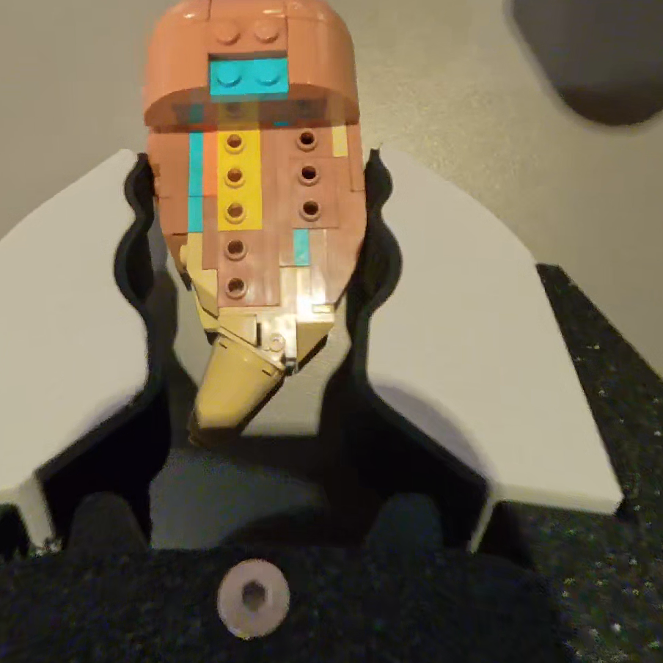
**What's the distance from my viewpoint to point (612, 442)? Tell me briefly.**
It's about 3.0 in away.

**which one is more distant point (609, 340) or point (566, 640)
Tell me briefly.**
Point (609, 340) lies farther out.

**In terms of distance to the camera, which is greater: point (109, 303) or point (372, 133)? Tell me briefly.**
Looks like point (372, 133).

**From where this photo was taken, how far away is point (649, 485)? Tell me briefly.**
Roughly 2.8 in from the viewpoint.

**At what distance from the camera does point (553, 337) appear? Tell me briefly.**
Somewhere near 3.4 in.

